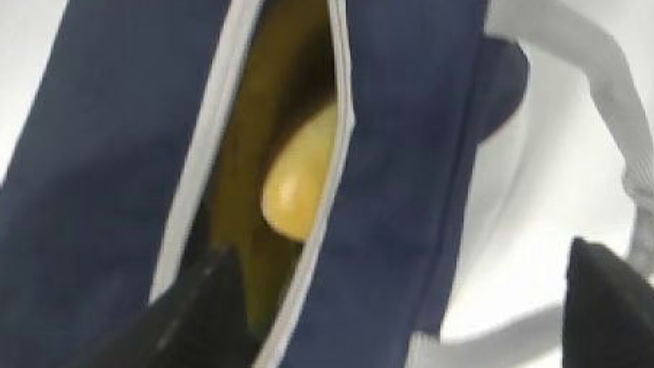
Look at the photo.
How much should the hand move in the plane perpendicular to the gripper's axis to point right at the bag seen at 420,41? I'd say 0.3 inches right and 0.6 inches up.
After going 9 inches forward, am I still short of the bag seen at 420,41? Write 1 for yes and 0 for no. 0
